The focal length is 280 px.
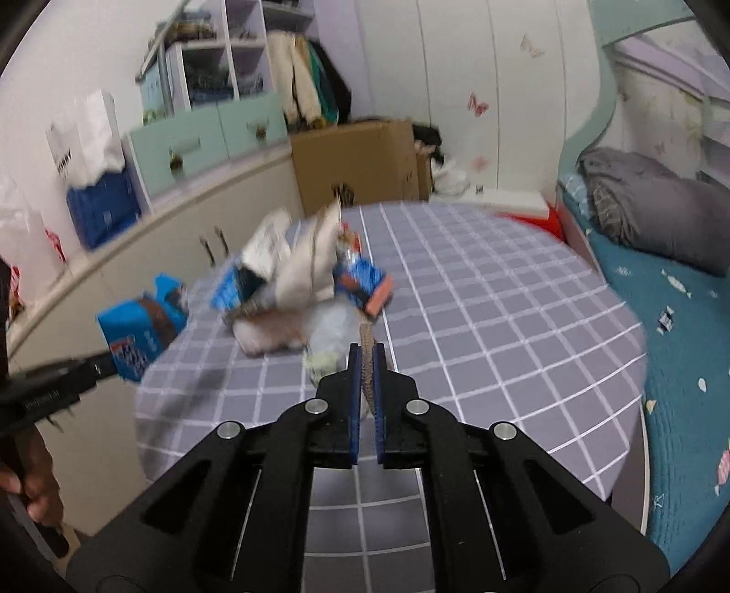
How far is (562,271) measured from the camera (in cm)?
28.1

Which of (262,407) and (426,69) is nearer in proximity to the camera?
(262,407)

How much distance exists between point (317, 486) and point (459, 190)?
151.0 cm

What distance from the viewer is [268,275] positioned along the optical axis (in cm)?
22.4

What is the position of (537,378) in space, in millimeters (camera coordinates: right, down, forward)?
(134, 76, 181)

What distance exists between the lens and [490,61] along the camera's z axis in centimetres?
105.7

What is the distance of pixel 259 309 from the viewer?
227 mm

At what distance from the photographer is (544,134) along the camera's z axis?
1.18 m

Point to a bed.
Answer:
[685, 297]

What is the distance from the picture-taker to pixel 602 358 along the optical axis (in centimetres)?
17.4

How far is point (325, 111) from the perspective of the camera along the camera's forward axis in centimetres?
116.3

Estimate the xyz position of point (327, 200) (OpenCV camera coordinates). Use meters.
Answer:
(-0.166, -0.344, 1.162)

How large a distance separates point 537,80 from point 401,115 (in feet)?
2.76

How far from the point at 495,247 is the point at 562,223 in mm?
1266

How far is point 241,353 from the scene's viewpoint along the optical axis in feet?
0.83

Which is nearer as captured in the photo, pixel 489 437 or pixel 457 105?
pixel 489 437

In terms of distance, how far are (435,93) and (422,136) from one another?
306 mm

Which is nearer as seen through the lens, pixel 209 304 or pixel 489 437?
pixel 489 437
